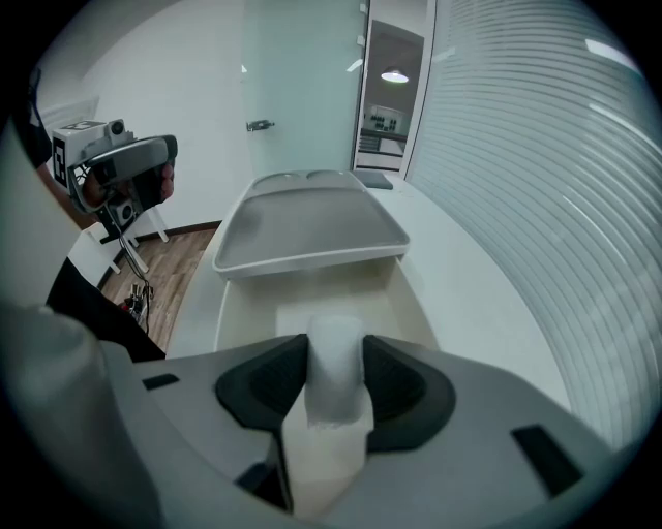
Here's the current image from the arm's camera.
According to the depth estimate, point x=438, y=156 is 40.0 centimetres from the camera.
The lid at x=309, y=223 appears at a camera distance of 16.5 centimetres.
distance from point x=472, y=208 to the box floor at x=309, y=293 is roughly 45.9 centimetres
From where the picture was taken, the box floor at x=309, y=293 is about 19.3 centimetres away.
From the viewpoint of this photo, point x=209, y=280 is 19.8 centimetres away.
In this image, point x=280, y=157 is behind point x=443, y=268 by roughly 90.5 centimetres.
